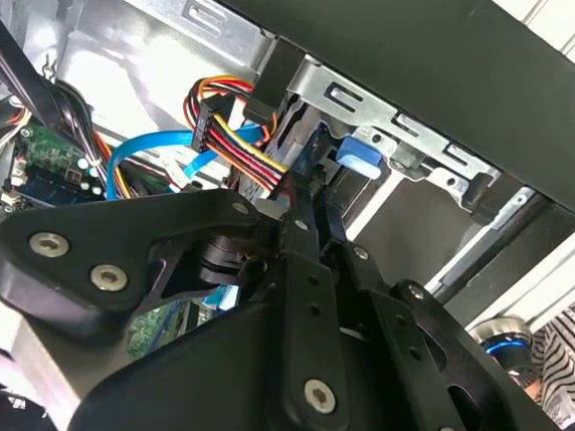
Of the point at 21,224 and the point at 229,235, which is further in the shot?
the point at 229,235

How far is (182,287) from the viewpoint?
10.7 centimetres

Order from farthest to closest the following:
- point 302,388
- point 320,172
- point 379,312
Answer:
point 320,172 > point 379,312 > point 302,388

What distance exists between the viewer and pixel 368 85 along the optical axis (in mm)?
119

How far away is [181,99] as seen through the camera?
29.1cm

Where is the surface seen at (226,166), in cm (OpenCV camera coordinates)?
(-4.8, -3.9, 31.5)

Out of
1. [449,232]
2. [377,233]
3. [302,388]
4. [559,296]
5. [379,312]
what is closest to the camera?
[302,388]

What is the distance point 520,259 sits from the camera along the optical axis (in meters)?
0.156

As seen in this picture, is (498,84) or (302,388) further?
(498,84)

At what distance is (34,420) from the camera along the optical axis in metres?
0.323

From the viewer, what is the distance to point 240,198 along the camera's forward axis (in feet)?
0.391

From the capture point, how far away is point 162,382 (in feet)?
0.207

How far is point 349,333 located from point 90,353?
57mm

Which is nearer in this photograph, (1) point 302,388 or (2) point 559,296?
(1) point 302,388

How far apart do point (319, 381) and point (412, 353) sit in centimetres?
3.1

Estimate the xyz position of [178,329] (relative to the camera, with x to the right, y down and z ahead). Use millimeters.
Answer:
(-91, 95, 328)

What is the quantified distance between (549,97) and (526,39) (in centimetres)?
2.1

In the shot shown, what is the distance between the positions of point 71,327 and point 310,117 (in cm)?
12.0

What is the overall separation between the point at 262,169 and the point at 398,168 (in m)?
0.053

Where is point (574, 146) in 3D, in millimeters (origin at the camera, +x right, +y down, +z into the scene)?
(94, -23, 132)

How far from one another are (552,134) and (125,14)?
0.832 ft

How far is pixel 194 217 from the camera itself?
3.97 inches

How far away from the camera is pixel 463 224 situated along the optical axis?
0.171 meters
